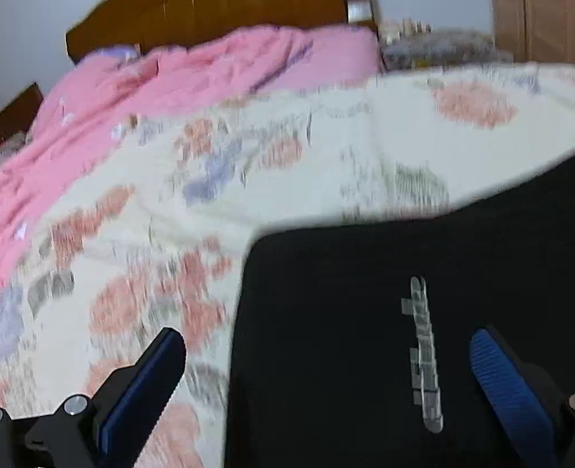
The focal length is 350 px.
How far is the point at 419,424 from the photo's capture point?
104mm

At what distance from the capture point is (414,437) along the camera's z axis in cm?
10.2

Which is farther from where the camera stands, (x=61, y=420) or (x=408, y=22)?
(x=408, y=22)

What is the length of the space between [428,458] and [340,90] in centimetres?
39.6

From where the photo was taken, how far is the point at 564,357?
9.7 cm

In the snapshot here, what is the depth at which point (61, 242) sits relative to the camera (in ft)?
1.099

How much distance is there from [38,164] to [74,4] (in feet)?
4.878

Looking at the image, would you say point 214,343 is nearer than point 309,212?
Yes

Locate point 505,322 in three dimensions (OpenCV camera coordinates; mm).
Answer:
(87, 36, 117)

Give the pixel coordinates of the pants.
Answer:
[556,286]

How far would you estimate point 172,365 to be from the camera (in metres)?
0.098

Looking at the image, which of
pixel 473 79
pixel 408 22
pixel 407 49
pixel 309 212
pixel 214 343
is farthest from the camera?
pixel 408 22

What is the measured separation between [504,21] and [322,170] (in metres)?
1.529

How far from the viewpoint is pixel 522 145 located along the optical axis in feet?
0.757

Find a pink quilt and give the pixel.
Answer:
(97,109)

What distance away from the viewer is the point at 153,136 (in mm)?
484

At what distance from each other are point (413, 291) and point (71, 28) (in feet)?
7.818

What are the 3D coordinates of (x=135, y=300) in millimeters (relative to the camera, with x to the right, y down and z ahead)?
(-115, 49, 240)

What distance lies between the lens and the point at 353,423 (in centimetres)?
11.1
